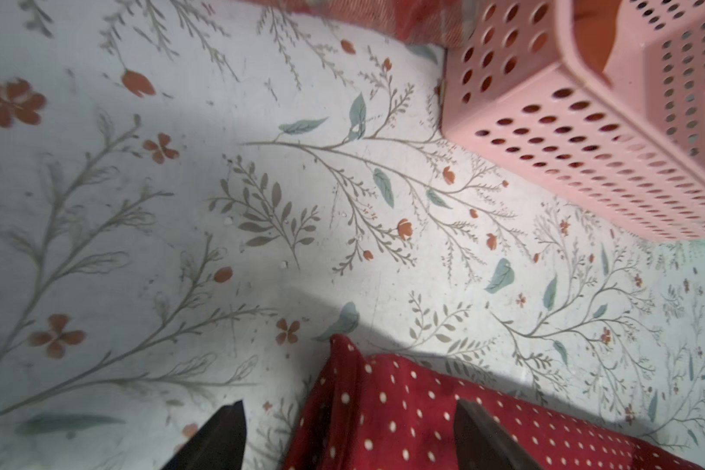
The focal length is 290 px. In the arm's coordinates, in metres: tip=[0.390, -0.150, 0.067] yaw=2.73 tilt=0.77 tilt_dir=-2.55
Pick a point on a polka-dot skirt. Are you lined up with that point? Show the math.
Polka-dot skirt: pixel (371, 458)
Going straight down, the gripper lands at: (297, 380)
Gap right in the image: about 0.016 m
Gap up in the image: about -0.020 m
Image right, in the arm's axes = (cos(yaw), sin(yaw)) = (cos(2.73), sin(2.73)) = (-0.916, 0.400)
Image up, in the arm's axes = (-sin(yaw), cos(yaw)) = (-0.400, -0.916)
Move = gap right * image right + gap up * image up = 0.016 * (-0.916, 0.400) + (-0.020) * (-0.400, -0.916) = (-0.007, 0.025) m
New position = tip + move = (0.390, -0.150) + (-0.007, 0.025) = (0.383, -0.125) m
Length of the move = sqrt((-0.007)^2 + 0.025^2) = 0.026 m
Lined up (within 0.02 m)? 0.026 >= 0.02, so no
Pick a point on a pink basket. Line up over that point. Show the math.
Pink basket: pixel (643, 148)
Going straight down, the gripper lands at: (297, 380)
Gap right in the image: about 0.181 m
Gap up in the image: about 0.117 m
Image right, in the arm's axes = (cos(yaw), sin(yaw)) = (cos(2.73), sin(2.73)) = (-0.916, 0.400)
Image up, in the arm's axes = (-sin(yaw), cos(yaw)) = (-0.400, -0.916)
Move = gap right * image right + gap up * image up = 0.181 * (-0.916, 0.400) + 0.117 * (-0.400, -0.916) = (-0.213, -0.035) m
New position = tip + move = (0.390, -0.150) + (-0.213, -0.035) = (0.177, -0.185) m
Length of the move = sqrt((-0.213)^2 + (-0.035)^2) = 0.216 m
Lined up to begin with (within 0.02 m)? 0.216 >= 0.02, so no
